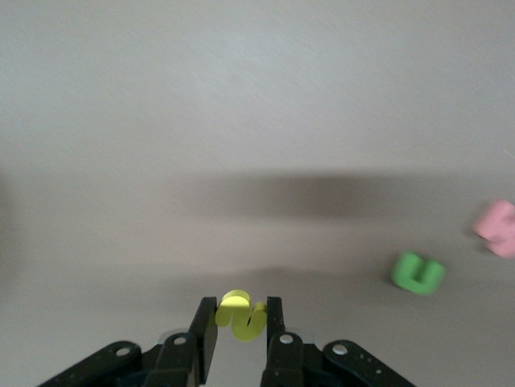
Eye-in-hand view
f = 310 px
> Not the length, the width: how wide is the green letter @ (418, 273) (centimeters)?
approximately 2.4cm
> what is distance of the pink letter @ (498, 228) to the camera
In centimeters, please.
approximately 19.0cm
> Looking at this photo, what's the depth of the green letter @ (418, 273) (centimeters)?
approximately 20.5cm
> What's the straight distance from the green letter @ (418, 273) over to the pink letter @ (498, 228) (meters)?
approximately 0.055m
